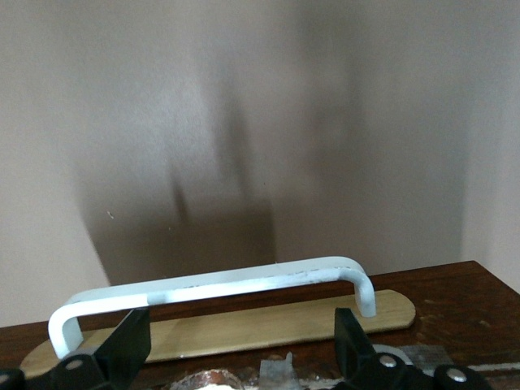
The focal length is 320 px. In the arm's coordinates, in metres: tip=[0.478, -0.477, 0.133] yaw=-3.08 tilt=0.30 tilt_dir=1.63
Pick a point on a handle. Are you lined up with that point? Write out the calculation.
Handle: at (211, 284)
Where the gripper would land: (250, 209)
Gap right in the picture: about -0.015 m
Gap up in the picture: about 0.020 m, after correcting for the viewing angle (in raw pixels, the point is below the landing spot)
Picture right, in the arm's axes = (cos(yaw), sin(yaw)) = (cos(-3.08), sin(-3.08)) = (-0.998, -0.062)
Picture up, in the arm's axes = (-sin(yaw), cos(yaw)) = (0.062, -0.998)
Move = gap right * picture right + gap up * picture up = -0.015 * (-0.998, -0.062) + 0.020 * (0.062, -0.998) = (0.016, -0.019) m
Target = tip + move = (0.478, -0.477) + (0.016, -0.019) = (0.494, -0.496) m
Length of the move = sqrt(0.016^2 + (-0.019)^2) = 0.025 m
Lined up (within 0.02 m)? 0.025 >= 0.02, so no
